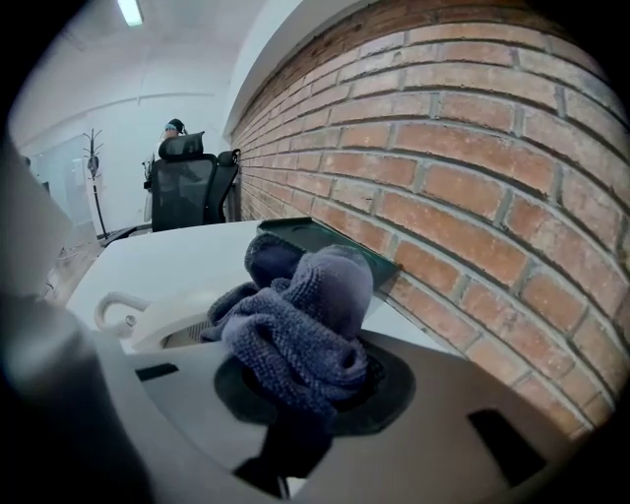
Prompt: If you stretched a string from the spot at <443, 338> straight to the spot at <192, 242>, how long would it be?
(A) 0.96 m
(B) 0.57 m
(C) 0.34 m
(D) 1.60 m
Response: B

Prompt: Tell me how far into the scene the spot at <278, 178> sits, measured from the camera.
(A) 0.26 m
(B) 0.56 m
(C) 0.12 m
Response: B

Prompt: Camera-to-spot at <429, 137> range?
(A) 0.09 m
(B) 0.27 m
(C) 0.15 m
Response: C

